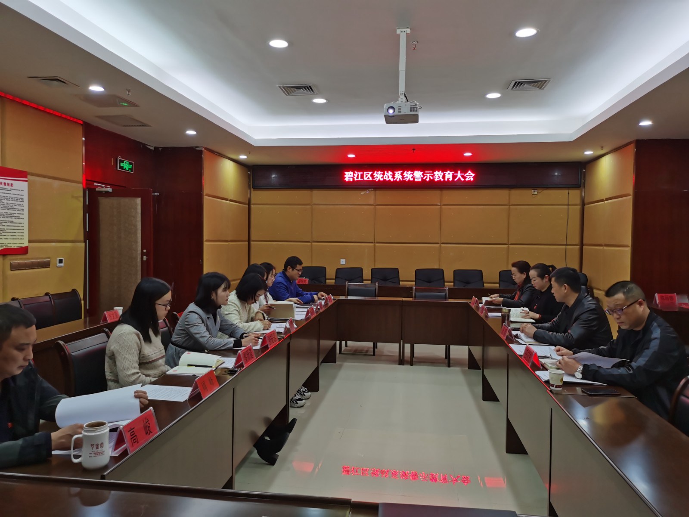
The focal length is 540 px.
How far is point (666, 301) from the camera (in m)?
5.805
